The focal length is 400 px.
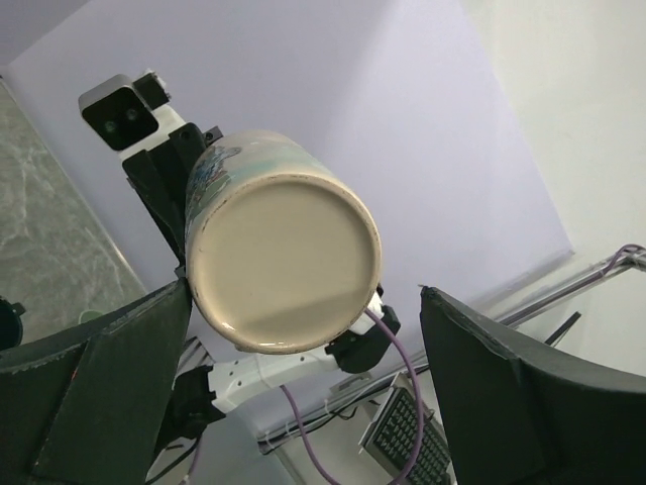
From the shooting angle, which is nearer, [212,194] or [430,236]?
[212,194]

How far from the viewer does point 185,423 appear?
0.579m

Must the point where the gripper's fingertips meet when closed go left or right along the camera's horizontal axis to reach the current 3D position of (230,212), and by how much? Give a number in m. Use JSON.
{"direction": "left", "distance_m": 0.025}

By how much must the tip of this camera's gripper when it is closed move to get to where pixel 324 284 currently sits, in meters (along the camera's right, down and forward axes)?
(0.007, -0.003, 0.000)

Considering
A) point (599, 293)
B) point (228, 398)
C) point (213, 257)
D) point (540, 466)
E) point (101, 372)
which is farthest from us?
point (599, 293)

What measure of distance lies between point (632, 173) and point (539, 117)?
10.00 inches

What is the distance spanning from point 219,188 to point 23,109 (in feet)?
2.980

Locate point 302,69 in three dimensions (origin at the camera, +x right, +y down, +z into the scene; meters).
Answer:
(-0.040, -0.365, 0.817)

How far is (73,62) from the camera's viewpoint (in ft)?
2.697

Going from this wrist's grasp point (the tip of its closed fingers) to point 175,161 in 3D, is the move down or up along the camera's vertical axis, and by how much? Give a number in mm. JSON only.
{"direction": "up", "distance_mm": 79}

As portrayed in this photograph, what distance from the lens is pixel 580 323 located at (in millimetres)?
905

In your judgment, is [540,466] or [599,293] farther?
[599,293]

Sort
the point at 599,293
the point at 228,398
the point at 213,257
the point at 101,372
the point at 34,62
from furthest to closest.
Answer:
the point at 599,293
the point at 34,62
the point at 228,398
the point at 213,257
the point at 101,372

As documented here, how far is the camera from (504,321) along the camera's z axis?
84.4 centimetres

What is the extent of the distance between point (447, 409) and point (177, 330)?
9.0 cm

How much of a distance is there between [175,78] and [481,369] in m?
0.893

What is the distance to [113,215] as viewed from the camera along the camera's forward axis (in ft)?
2.893

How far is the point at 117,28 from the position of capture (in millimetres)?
807

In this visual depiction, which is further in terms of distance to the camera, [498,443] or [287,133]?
[287,133]

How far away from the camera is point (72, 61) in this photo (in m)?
0.822

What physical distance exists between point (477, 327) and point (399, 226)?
0.798 meters

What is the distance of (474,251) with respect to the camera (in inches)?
35.31

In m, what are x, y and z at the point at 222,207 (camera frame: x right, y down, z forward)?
(-0.033, -0.013, 0.133)

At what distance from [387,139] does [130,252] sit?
623mm

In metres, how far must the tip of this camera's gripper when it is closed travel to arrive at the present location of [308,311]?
0.008

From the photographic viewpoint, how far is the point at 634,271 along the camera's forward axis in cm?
87.7

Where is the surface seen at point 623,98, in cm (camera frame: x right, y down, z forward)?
(67.0, -32.5, 86.7)
